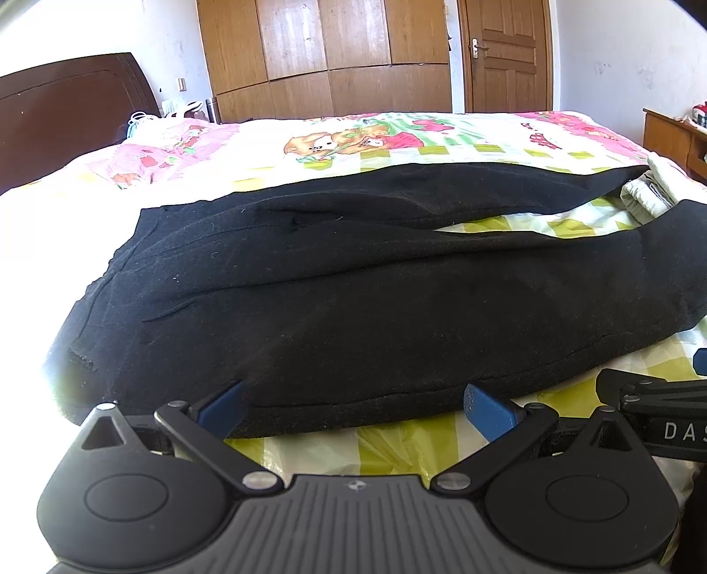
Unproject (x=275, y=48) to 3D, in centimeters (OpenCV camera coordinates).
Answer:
(-54.0, -175.8, 169.4)

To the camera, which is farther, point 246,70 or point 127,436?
point 246,70

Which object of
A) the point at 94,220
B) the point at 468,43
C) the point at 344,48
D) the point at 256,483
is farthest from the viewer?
the point at 468,43

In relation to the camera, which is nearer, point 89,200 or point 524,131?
point 89,200

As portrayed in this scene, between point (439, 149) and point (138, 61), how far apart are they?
160.8cm

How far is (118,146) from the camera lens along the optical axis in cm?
66.6

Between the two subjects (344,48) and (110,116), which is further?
(344,48)

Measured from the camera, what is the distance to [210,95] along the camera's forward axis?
6.133 ft

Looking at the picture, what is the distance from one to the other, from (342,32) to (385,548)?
2.446 metres

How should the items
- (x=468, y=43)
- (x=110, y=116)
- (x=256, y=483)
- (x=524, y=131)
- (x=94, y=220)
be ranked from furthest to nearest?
1. (x=468, y=43)
2. (x=110, y=116)
3. (x=524, y=131)
4. (x=94, y=220)
5. (x=256, y=483)

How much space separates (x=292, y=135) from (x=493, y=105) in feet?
8.026

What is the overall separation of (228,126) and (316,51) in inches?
48.79

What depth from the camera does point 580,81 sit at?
6.003 feet

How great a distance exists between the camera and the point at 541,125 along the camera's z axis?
2.420 feet

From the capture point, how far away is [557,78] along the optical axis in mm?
2094

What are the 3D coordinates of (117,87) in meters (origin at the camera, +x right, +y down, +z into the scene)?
(-0.945, -0.872, 0.832)

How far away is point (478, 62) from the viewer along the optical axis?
2.121 metres

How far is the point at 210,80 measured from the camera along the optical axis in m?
1.813

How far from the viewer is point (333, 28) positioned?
1611 mm

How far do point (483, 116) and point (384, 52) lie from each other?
1365 mm

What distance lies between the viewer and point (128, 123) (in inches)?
36.38

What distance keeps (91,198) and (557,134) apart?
109.0cm

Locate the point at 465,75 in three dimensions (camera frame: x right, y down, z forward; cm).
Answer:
(96.3, -198.8, 222.0)
